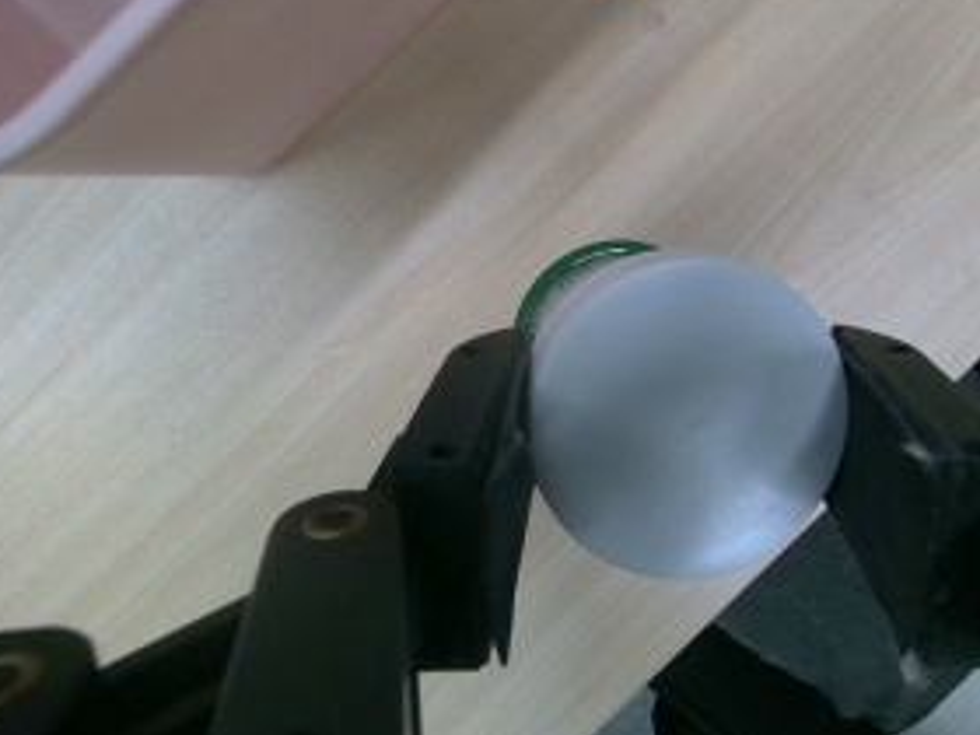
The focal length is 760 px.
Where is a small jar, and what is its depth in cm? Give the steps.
Pixel: (687, 411)
Endpoints: (680, 253), (680, 575)
Size in pixels = 575 - 253 = 322 px
Real size ~ 4.0 cm
Distance = focal length * real size / size in pixels = 760 * 4.0 / 322 = 9.4 cm
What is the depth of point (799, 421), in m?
0.10
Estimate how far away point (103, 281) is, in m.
0.20
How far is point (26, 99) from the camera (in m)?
0.14
